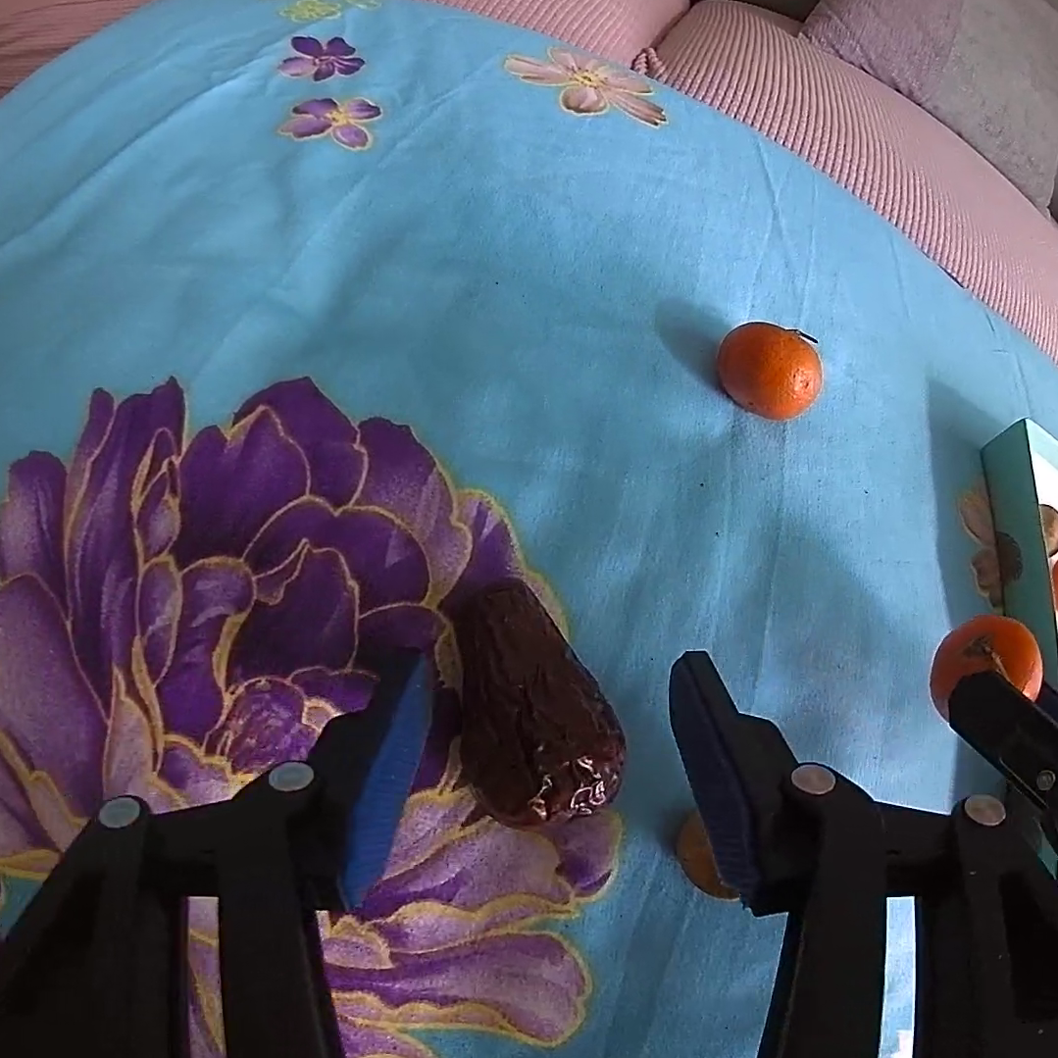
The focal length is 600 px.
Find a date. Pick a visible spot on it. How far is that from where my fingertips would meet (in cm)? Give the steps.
Where the fingertips would meet: pixel (544, 661), depth ≈ 13.1 cm
Date: pixel (535, 715), depth ≈ 11.1 cm
Ahead = object depth − fingertip depth = 11.1 − 13.1 = -2.0 cm
Right of the fingertips ≈ -0.2 cm
Down from the fingertips ≈ 0.6 cm
Total distance = √(ahead² + right² + down²) = √((-2.0)² + (-0.2)² + 0.6²) = 2.1 cm
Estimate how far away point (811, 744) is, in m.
0.149
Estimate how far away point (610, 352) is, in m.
0.186
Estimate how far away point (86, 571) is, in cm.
10.9
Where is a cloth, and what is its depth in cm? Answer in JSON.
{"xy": [437, 254], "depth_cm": 18.1}
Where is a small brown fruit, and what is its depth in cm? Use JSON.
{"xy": [692, 852], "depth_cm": 12.2}
